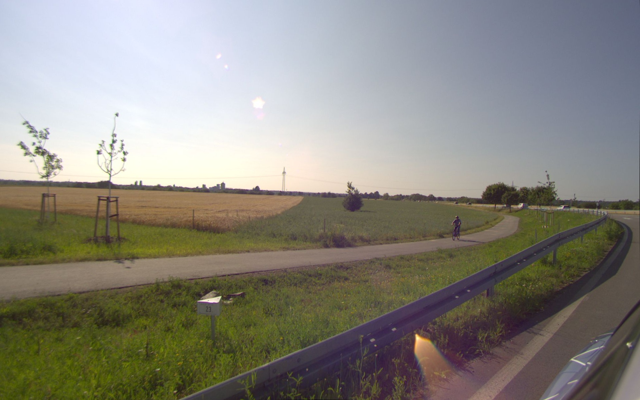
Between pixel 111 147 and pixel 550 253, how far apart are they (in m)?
15.2

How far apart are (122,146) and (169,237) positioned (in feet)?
13.9

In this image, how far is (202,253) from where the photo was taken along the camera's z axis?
11169mm

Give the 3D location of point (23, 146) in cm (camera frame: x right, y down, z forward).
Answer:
(-1708, -279, 1930)

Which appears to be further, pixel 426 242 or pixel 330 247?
pixel 426 242

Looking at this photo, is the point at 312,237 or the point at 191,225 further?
the point at 191,225

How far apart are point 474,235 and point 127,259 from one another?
2625 centimetres

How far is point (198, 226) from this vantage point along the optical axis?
1881 cm

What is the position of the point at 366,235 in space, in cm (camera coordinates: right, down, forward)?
(302, 223, 1953)

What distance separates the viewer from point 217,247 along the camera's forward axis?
41.3ft

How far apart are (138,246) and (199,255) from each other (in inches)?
126

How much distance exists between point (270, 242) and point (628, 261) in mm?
12276

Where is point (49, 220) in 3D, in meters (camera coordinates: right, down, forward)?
(-17.09, 1.51, 21.24)

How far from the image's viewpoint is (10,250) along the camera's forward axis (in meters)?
9.11

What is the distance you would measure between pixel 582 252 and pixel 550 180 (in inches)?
1328

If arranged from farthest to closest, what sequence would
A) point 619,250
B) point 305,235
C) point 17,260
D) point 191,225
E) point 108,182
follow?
point 191,225, point 305,235, point 108,182, point 619,250, point 17,260

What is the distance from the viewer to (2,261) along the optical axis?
827cm

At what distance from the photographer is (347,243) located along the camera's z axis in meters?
16.4

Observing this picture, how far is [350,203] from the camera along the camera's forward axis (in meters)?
74.3

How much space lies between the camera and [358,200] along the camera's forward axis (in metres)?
75.1

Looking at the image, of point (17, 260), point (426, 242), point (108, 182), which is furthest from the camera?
point (426, 242)

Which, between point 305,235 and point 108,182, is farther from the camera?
point 305,235

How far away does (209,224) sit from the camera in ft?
61.7
